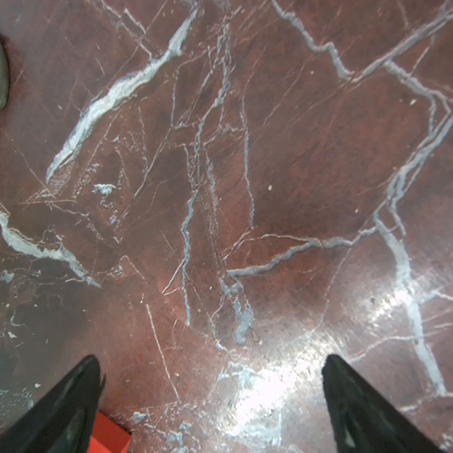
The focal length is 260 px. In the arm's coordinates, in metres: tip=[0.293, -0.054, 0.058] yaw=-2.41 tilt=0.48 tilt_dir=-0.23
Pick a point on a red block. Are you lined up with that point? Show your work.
Red block: at (106, 431)
Going straight down, the gripper lands at: (237, 314)
Gap right in the picture ≈ -0.087 m
Gap up in the picture ≈ -0.086 m
Picture right, in the arm's axes = (cos(yaw), sin(yaw)) = (cos(-2.41), sin(-2.41)) = (-0.744, -0.668)
Picture up, in the arm's axes = (-sin(yaw), cos(yaw)) = (0.668, -0.744)
Move = gap right × picture right + gap up × picture up = -0.087 × (-0.744, -0.668) + (-0.086) × (0.668, -0.744) = (0.007, 0.122) m
Goal = tip + move = (0.293, -0.054) + (0.007, 0.122) = (0.300, 0.068) m
Length of the move = √(0.007² + 0.122²) = 0.122 m
Lined up (within 0.02 m)? 0.122 ≥ 0.02, so no
